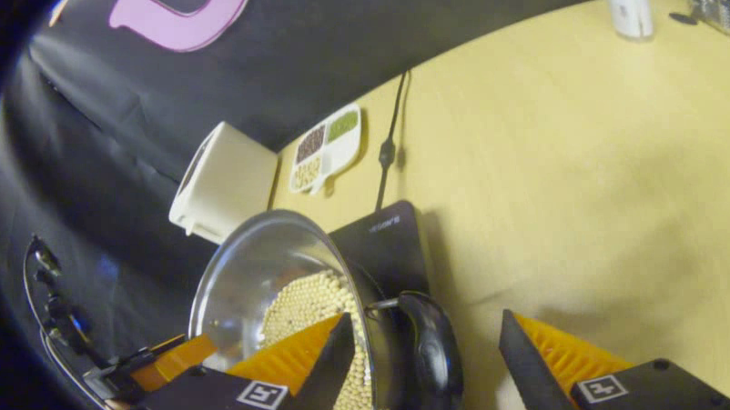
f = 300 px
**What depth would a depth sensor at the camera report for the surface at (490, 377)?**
7.3 in.

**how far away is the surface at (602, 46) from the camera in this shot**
9.4 in.

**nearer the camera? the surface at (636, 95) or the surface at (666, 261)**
The surface at (666, 261).

